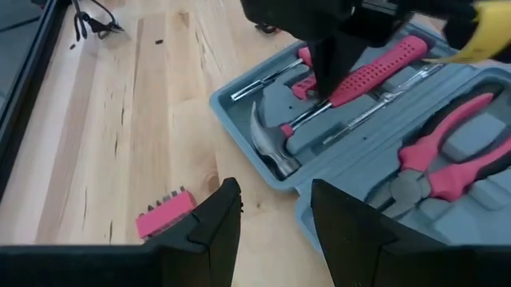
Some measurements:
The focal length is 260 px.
Someone wants to drag the pink bit holder at (x=164, y=211) to the slim socket driver. Do they drag it right or left in the picture?
(a) right
(b) left
a
Please state how far the pink bit holder at (x=164, y=211) has to travel left/right, up/down and forward/back, in directions relative to the camera, to get to the hammer at (x=275, y=143).
(a) right by 9.1 cm, then down by 5.6 cm, then back by 0.1 cm
(b) right by 9.1 cm, then up by 5.6 cm, then back by 0.1 cm
(c) left by 9.1 cm, then up by 5.6 cm, then back by 0.1 cm
(d) left by 9.1 cm, then down by 5.6 cm, then back by 0.1 cm
b
On screen, must the pink bit holder at (x=164, y=211) move down or up to reach the slim socket driver?
(a) up
(b) down
a
